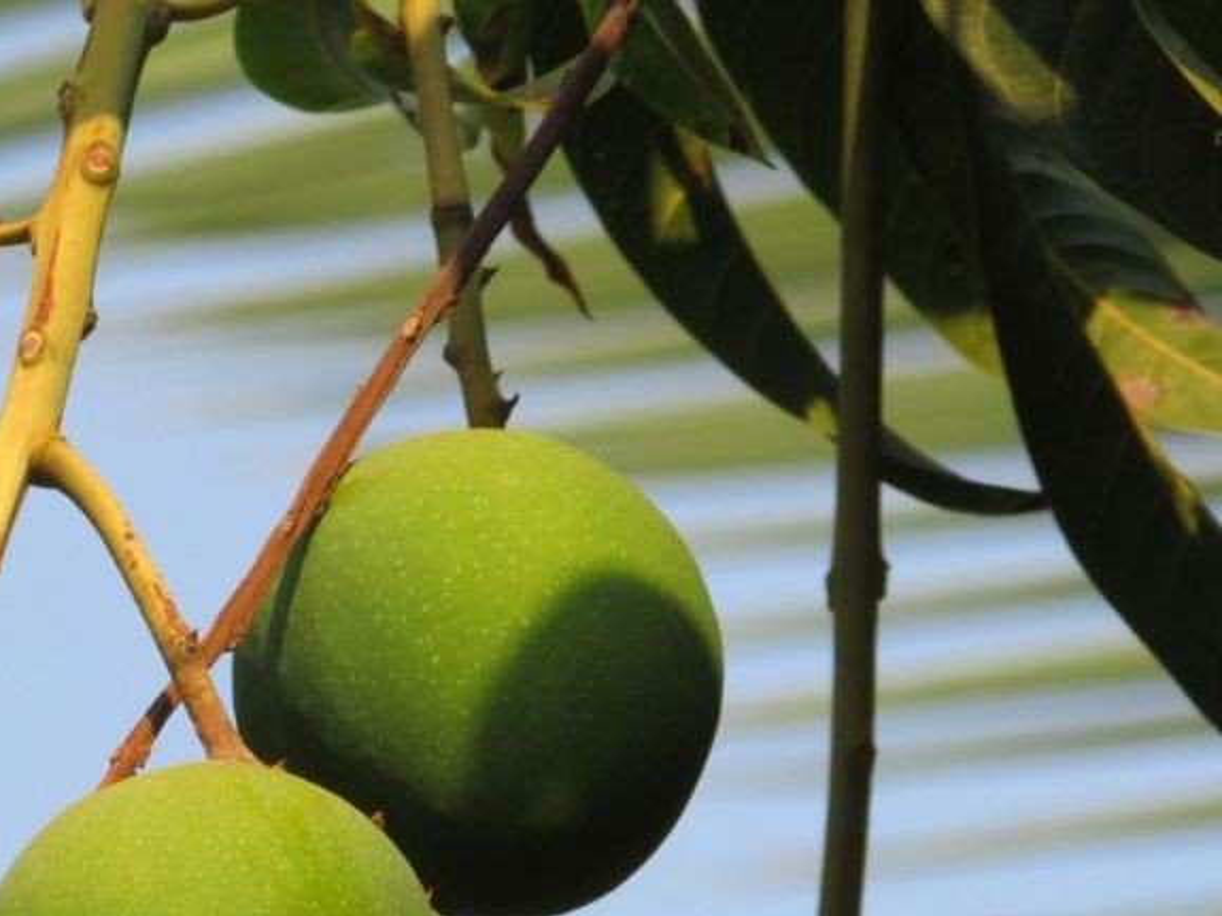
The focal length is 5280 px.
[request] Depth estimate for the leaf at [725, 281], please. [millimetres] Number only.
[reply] 1066
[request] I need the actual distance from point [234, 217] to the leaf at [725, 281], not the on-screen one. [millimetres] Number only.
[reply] 210
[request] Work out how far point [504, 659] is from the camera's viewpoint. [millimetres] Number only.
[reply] 898
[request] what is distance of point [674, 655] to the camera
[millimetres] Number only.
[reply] 914
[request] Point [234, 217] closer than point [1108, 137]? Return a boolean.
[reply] false
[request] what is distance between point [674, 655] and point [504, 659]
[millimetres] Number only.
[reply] 34
